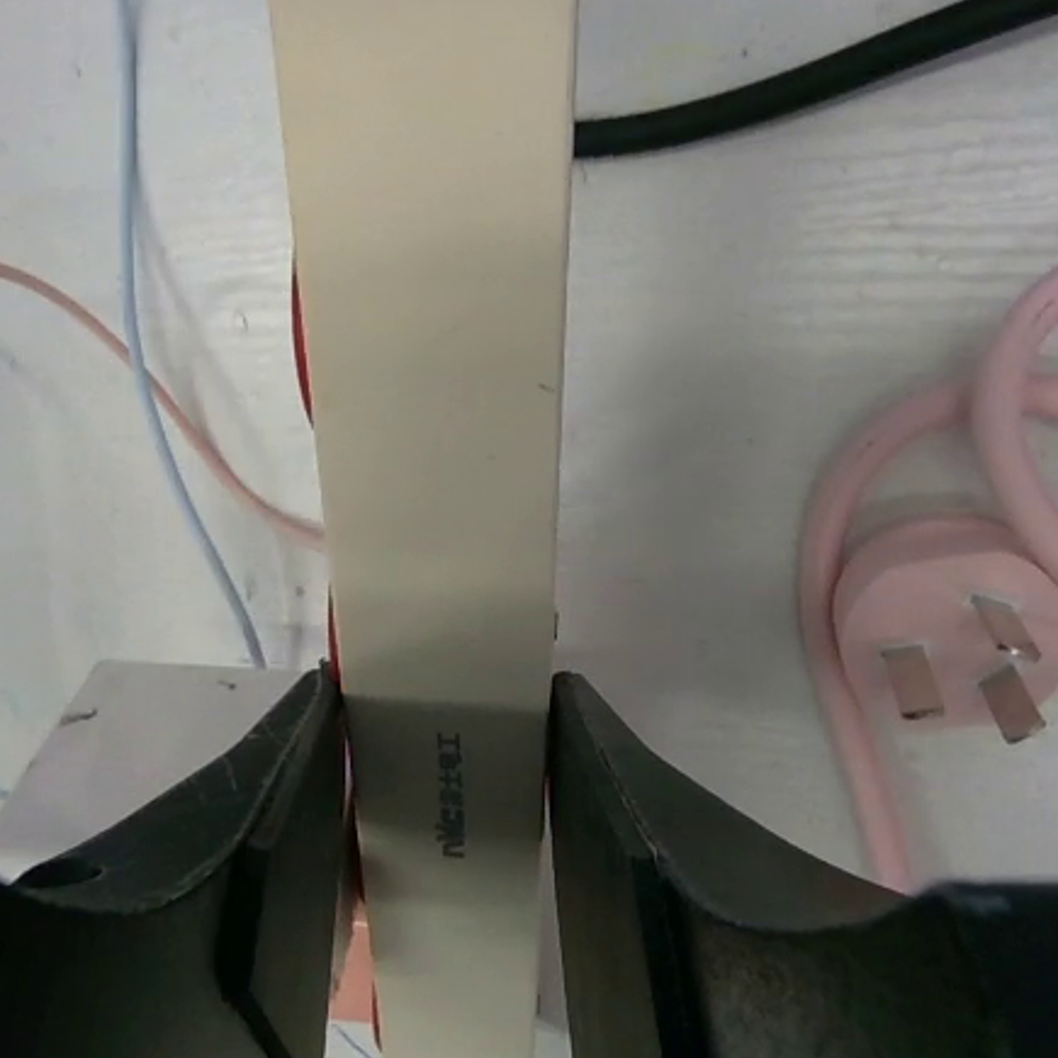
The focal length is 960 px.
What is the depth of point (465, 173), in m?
0.094
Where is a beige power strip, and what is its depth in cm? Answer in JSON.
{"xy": [424, 91], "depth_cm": 9.0}
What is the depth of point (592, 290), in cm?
19.2
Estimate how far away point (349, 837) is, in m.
0.144
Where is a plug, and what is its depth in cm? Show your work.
Position in the image: (959, 633)
Edges: (936, 726), (976, 518)
Apparent span = sqrt((976 - 936)^2 + (726 - 518)^2) = 212 px
Actual span ≈ 3.7 cm
Depth = focal length * actual span / apparent span = 960 * 3.7 / 212 = 16.8 cm
